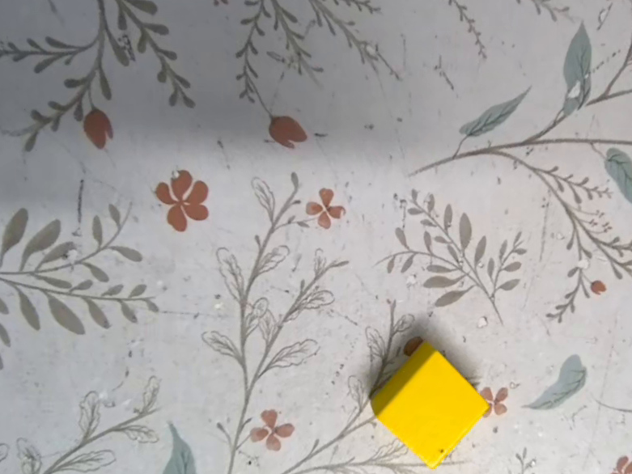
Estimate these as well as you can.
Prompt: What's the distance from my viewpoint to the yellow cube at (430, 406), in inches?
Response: approx. 7.1 inches

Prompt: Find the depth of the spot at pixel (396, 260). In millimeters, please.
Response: approx. 193 millimeters

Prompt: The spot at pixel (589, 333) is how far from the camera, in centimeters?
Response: approx. 19.7 centimeters

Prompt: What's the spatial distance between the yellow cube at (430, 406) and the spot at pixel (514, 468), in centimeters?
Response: approx. 5.3 centimeters

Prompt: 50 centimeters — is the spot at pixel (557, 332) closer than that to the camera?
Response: yes

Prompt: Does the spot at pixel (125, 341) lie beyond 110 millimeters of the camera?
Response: yes

